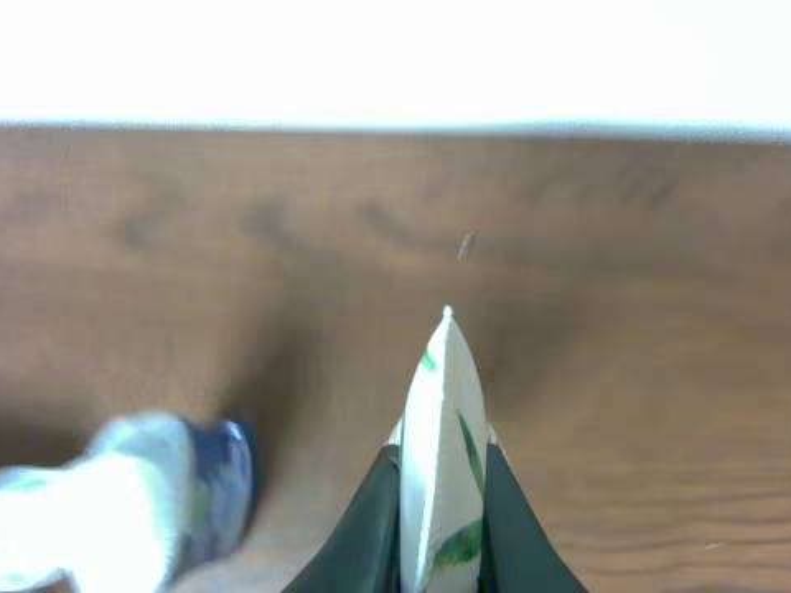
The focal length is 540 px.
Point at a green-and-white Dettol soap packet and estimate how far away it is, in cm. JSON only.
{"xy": [444, 420], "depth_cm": 7.3}
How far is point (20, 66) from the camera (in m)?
0.33
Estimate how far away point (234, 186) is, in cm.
38.1
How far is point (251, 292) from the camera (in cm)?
35.9
